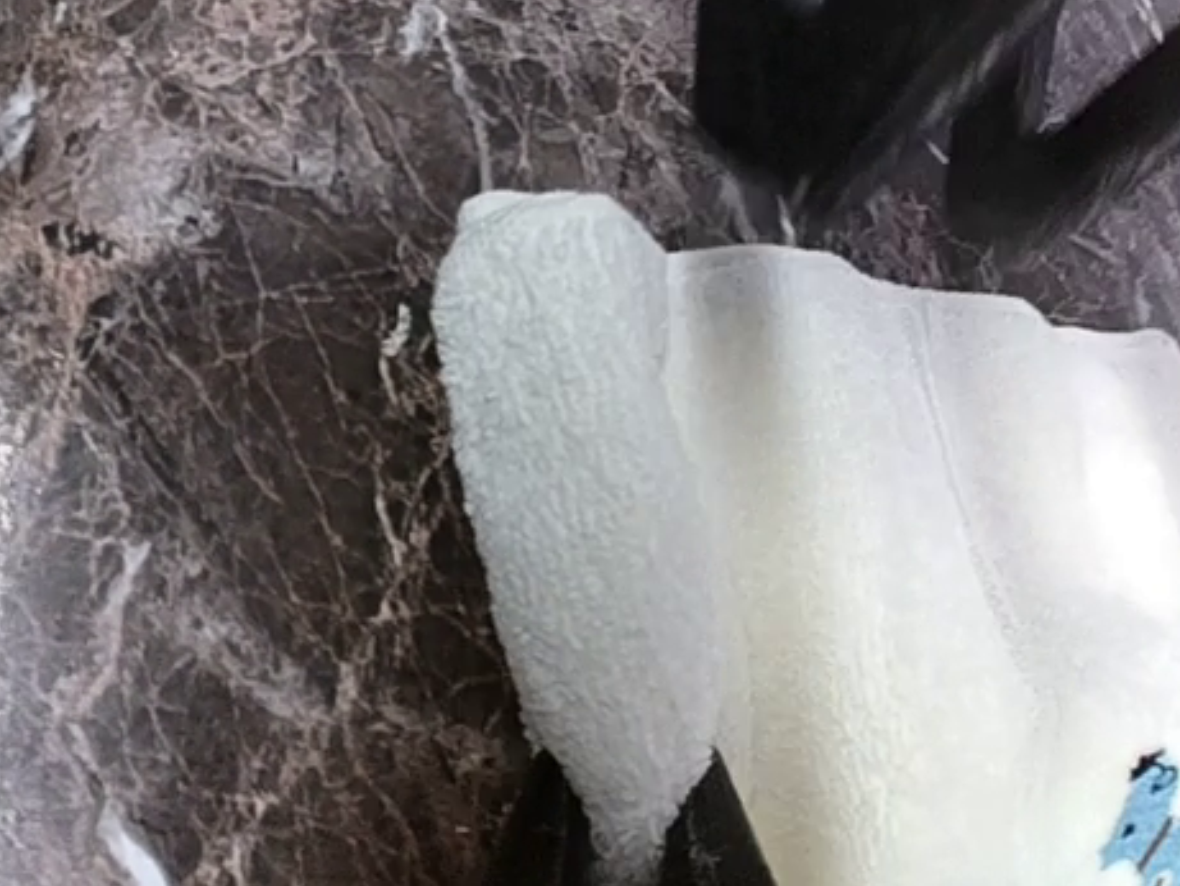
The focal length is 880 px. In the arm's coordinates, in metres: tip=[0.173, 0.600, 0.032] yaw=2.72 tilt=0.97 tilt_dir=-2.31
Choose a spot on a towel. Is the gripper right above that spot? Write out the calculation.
Towel: at (938, 556)
Going straight down, the gripper lands at: (574, 779)
Offset right in the picture ≈ 0.052 m
Offset up in the picture ≈ 0.031 m
Picture right, in the arm's axes = (cos(yaw), sin(yaw)) = (cos(2.72), sin(2.72)) = (-0.912, 0.409)
Picture up, in the arm's axes = (-sin(yaw), cos(yaw)) = (-0.409, -0.912)
Move = offset right × picture right + offset up × picture up = 0.052 × (-0.912, 0.409) + 0.031 × (-0.409, -0.912) = (-0.060, -0.007) m
Goal = tip + move = (0.173, 0.600) + (-0.060, -0.007) = (0.113, 0.593) m
Length of the move = √((-0.060)² + (-0.007)²) = 0.060 m
Lined up (within 0.02 m)? 0.060 ≥ 0.02, so no
